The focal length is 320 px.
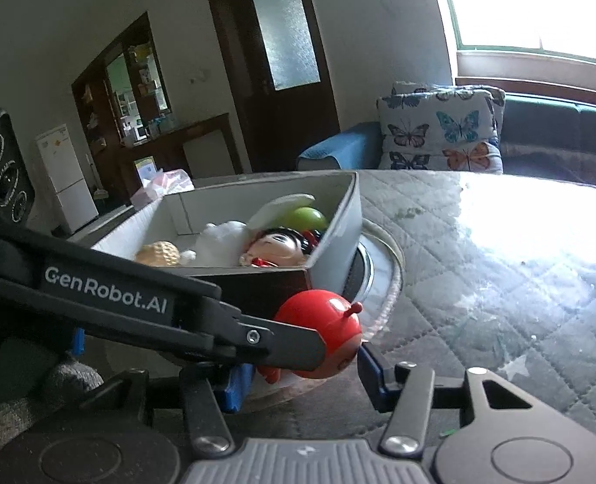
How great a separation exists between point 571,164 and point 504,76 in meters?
0.95

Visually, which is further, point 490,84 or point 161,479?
point 490,84

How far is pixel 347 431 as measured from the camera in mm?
164

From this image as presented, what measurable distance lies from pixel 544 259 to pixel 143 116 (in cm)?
385.9

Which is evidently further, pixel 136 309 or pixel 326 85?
pixel 326 85

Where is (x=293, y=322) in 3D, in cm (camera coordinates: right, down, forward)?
(-0.2, 4.2, 16.4)

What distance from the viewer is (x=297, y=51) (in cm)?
231.8

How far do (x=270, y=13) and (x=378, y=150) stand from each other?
1664mm

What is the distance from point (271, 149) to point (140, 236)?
2470 millimetres

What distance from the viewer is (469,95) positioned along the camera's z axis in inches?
50.34

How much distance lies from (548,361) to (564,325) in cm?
4.4

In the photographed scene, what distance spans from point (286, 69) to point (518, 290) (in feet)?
8.86

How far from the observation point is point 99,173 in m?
4.04

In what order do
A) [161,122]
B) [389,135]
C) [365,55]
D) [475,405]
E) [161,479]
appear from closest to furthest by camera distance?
[161,479] → [475,405] → [389,135] → [365,55] → [161,122]

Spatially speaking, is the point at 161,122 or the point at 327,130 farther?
the point at 161,122

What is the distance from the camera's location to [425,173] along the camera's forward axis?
51.5 cm

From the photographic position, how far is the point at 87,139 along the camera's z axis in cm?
385.7

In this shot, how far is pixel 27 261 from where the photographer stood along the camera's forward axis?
0.204ft

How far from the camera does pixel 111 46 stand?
2.81m

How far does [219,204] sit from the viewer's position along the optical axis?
426 mm

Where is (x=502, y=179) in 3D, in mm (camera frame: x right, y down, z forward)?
(329, -109, 441)

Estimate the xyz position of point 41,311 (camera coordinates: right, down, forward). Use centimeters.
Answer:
(-6.5, 1.6, 6.1)

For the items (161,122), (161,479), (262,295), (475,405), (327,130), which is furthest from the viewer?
(161,122)
